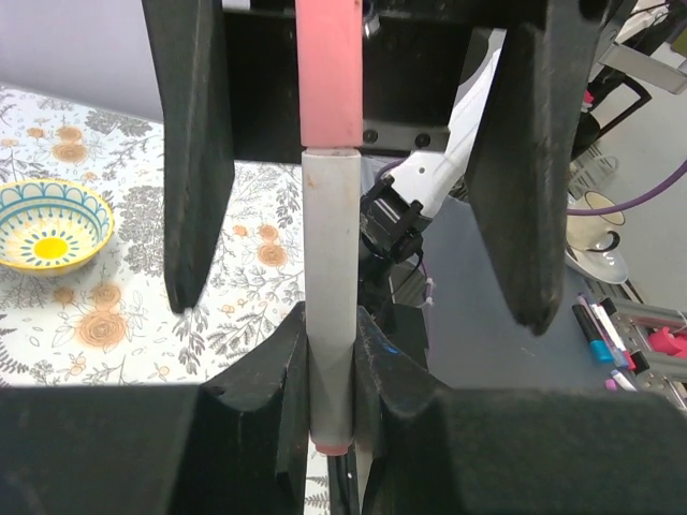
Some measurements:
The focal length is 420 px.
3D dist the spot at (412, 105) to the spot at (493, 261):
7.0 centimeters
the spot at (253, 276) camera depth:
53.1 centimeters
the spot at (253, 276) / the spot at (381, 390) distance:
47.1 centimeters
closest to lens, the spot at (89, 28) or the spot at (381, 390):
The spot at (381, 390)
